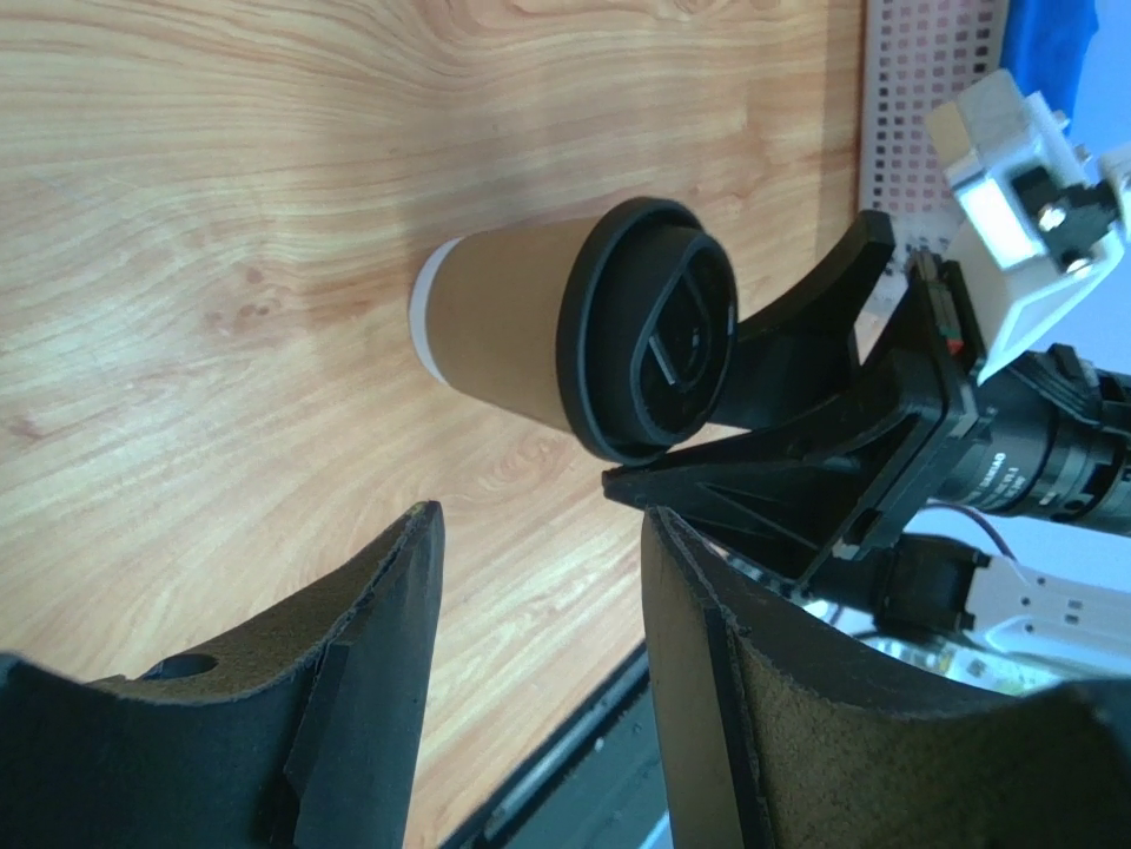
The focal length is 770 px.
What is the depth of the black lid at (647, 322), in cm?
25.3
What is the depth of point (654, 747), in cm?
51.7
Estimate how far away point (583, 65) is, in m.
0.344
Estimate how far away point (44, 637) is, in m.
0.214
